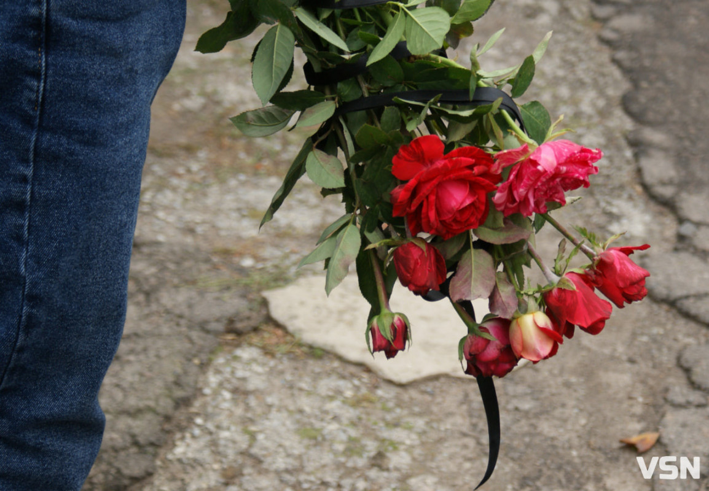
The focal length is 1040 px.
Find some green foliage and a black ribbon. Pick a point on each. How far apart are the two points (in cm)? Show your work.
Green foliage: pixel (272, 61), depth ≈ 82.8 cm
Black ribbon: pixel (483, 388), depth ≈ 87.2 cm
Gap across the image ≈ 31.7 cm
Depth gap = 87.2 - 82.8 = 4.4 cm
Total distance = √(gap across the image² + depth gap²) = √(31.7² + 4.4²) = 32.0 cm
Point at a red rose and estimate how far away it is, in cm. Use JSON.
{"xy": [442, 187], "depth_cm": 76.5}
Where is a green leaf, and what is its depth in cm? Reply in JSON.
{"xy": [289, 181], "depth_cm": 89.1}
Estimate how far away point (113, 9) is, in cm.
77.3
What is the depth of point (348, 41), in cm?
84.1
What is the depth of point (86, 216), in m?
0.80
